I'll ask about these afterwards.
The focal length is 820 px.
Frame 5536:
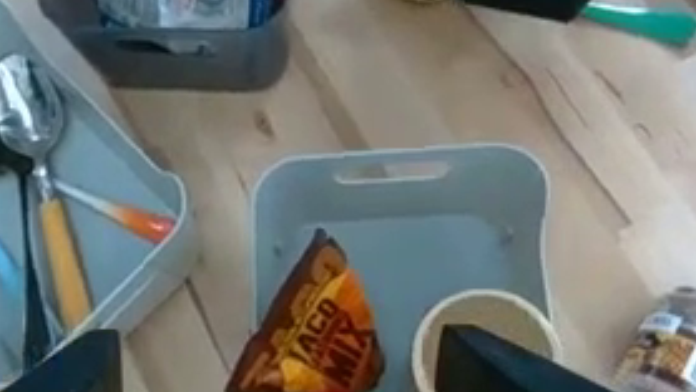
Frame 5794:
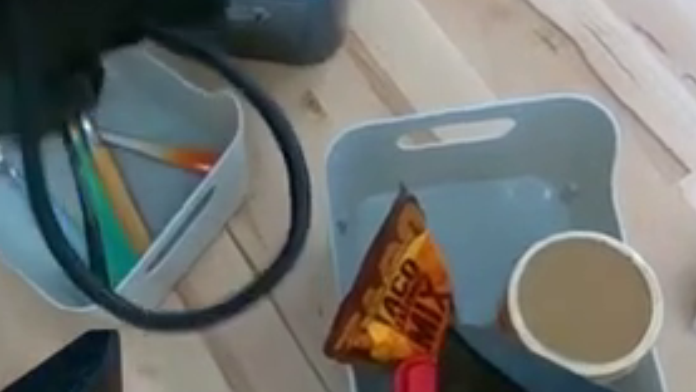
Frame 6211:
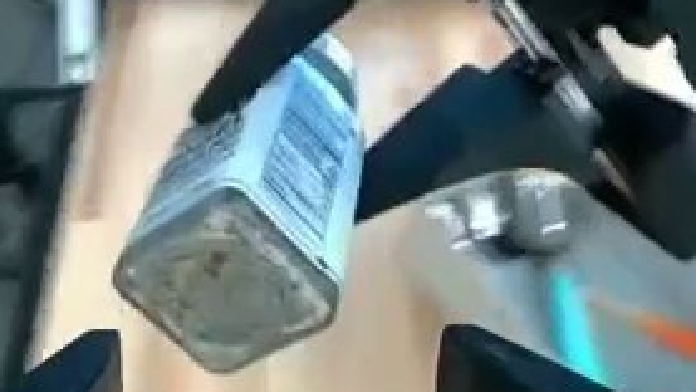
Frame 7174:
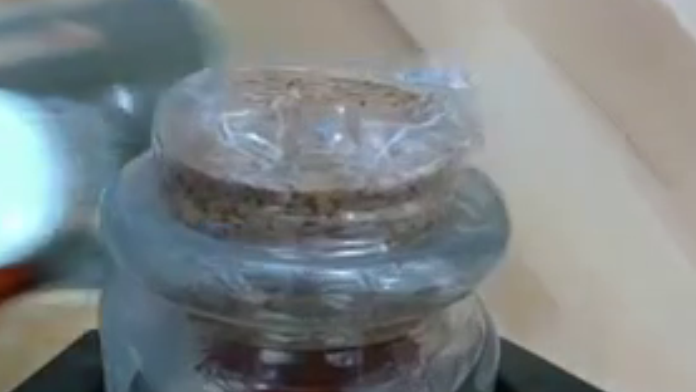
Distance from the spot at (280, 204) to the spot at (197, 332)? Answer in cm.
1.4
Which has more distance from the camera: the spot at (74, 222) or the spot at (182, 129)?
spot at (74, 222)
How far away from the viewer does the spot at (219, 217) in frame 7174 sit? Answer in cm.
7.1
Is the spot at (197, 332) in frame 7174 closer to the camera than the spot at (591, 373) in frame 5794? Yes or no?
Yes
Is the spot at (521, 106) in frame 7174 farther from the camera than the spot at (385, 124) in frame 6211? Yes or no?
No
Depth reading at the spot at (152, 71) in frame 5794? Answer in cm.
50.6
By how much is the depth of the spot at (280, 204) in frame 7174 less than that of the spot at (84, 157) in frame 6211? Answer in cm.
50.3
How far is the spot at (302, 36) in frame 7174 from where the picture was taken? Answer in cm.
29.7
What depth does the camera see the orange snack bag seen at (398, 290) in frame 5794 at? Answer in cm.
38.2
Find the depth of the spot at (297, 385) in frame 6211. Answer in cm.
48.3
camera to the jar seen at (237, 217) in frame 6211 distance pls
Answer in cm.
18.1
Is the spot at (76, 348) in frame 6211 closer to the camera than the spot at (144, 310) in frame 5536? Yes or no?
Yes
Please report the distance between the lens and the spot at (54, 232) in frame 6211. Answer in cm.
53.1
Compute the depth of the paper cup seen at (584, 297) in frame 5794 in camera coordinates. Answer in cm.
34.1
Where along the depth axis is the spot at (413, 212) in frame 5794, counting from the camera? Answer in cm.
36.4
